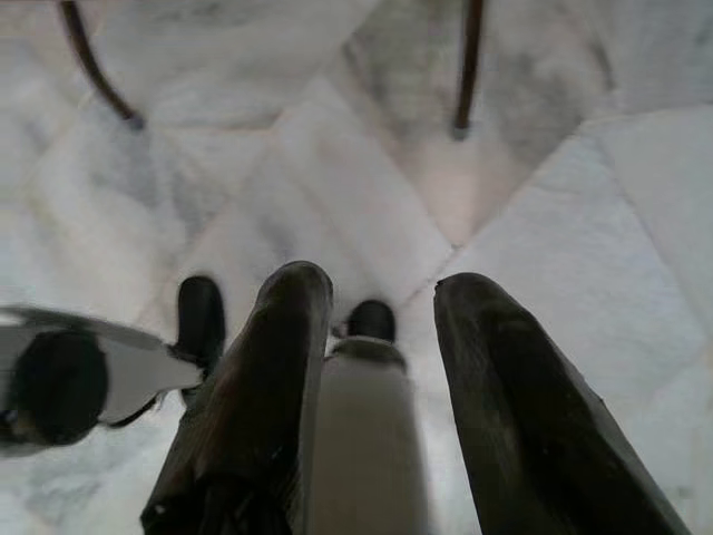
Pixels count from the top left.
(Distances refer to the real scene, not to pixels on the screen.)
Point (x=490, y=107) and point (x=189, y=305) sit about 499 mm from each other.
The distance from the camera to point (x=189, y=305) is 614 mm.
In this image, the depth of point (x=651, y=258) is roughly 599 mm.
The distance from the camera to point (x=627, y=190) is 596 mm.
From the viewpoint of this photo, point (x=665, y=456) is 612 mm away.
In the real scene, point (x=627, y=190) and point (x=374, y=73) are separated by 382 mm, point to point.
Point (x=374, y=73) sits 618 mm from the camera.
The estimated depth of point (x=490, y=107) from the camera is 606 mm.
